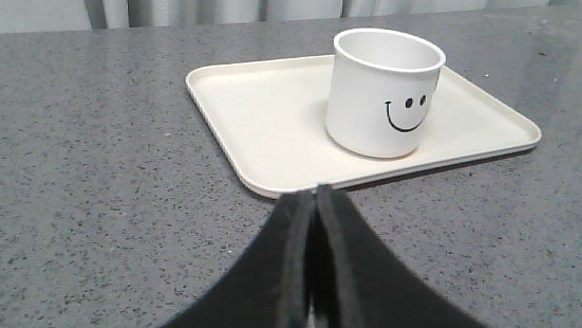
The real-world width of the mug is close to 84 mm.
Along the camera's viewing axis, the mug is 402 mm out.
